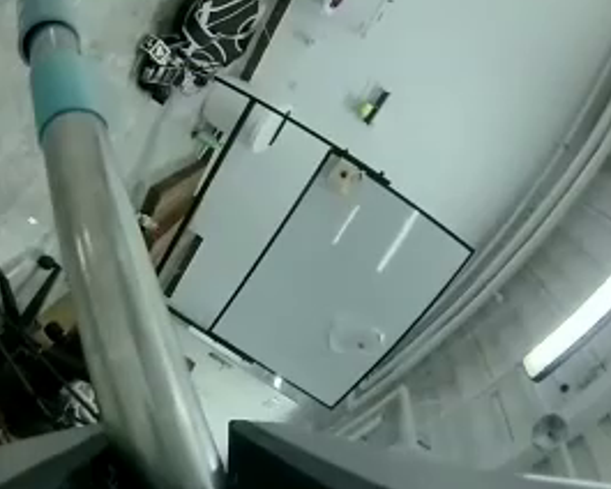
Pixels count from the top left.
measured distance the spot at (x=413, y=208) to the metal pole at pixel (x=116, y=342) (metres): 1.78
line length the spot at (x=197, y=176) to the spot at (x=485, y=178) (metres): 2.36
the metal pole at pixel (x=116, y=342) range from camera (metres): 0.09
estimated depth of the spot at (x=413, y=208) (metres): 1.75
